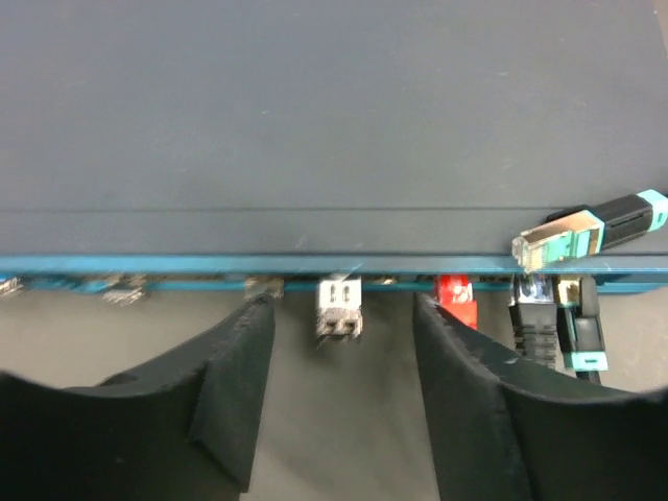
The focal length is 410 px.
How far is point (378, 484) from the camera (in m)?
0.15
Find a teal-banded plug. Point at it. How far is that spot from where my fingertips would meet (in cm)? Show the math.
Where the fingertips would meet: at (341, 303), depth: about 14.9 cm
Teal-banded plug: at (578, 232), depth: about 11.8 cm
Forward = object depth - fingertip depth = 11.8 - 14.9 = -3.1 cm
Right of the fingertips: about 6.9 cm
Down from the fingertips: about -2.5 cm
Total distance = sqrt(forward^2 + right^2 + down^2) = sqrt((-3.1)^2 + 6.9^2 + (-2.5)^2) = 8.0 cm
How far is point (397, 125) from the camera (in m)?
0.15
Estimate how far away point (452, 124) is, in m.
0.14
